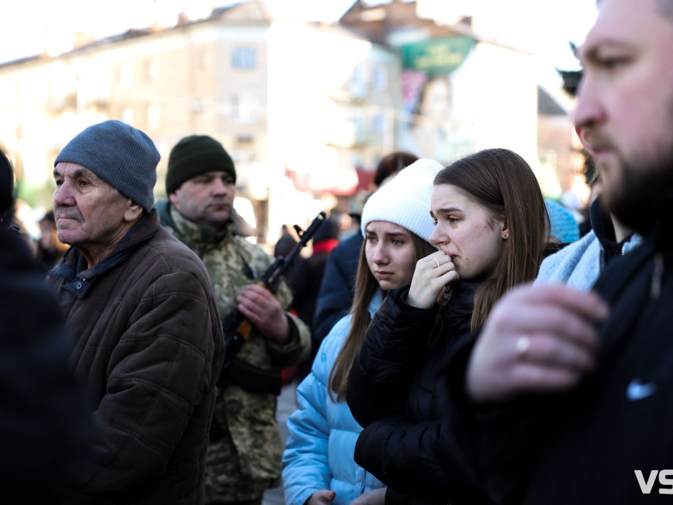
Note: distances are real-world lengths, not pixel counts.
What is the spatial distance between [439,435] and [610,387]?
1.22m

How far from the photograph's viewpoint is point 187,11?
46262mm

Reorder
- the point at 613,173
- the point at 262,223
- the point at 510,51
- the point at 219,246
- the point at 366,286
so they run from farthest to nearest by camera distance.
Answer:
1. the point at 510,51
2. the point at 262,223
3. the point at 219,246
4. the point at 366,286
5. the point at 613,173

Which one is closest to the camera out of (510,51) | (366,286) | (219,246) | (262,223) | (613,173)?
(613,173)

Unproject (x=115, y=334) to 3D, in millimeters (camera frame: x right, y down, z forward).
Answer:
(-734, 271, 2648)

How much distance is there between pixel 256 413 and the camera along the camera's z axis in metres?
4.15

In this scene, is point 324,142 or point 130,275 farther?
point 324,142

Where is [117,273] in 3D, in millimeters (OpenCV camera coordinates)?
(-775, 73, 2826)

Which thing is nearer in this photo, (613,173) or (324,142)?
(613,173)

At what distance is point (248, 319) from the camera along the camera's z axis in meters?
4.15

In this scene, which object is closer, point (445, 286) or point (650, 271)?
point (650, 271)

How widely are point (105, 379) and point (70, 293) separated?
0.46m

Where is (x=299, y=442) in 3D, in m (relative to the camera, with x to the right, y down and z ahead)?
(-0.15, 0.76, 3.17)

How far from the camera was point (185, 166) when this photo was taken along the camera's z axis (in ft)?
14.9

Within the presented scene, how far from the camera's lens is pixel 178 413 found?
8.56 feet

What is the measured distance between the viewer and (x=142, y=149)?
3.02m

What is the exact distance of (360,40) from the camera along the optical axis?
1918 inches

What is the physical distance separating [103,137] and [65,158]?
0.52 feet

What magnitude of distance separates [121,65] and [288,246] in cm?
4540

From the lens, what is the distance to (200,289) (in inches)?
110

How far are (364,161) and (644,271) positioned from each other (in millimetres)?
47927

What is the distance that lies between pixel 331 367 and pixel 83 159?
121 cm

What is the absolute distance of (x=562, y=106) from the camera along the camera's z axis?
58975 millimetres
